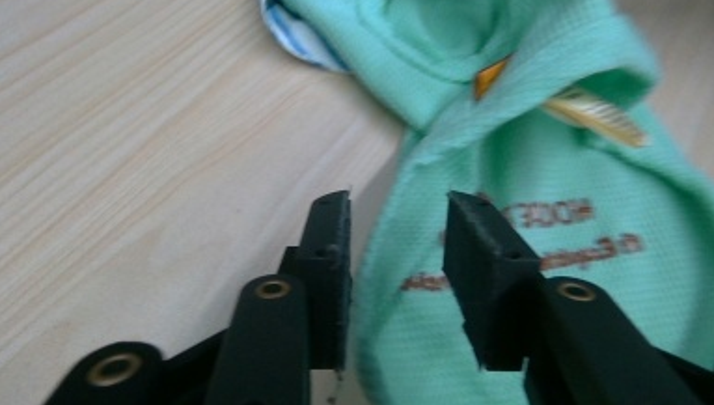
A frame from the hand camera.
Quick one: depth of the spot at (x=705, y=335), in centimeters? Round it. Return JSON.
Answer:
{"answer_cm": 14}
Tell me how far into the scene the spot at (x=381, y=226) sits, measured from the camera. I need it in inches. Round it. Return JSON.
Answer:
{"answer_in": 5}
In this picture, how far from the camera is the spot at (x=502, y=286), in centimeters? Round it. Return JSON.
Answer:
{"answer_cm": 7}
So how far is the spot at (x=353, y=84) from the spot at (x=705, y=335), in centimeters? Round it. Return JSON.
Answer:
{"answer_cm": 16}
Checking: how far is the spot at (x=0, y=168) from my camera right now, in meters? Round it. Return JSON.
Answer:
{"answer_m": 0.15}
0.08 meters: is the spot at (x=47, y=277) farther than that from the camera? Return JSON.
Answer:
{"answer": true}
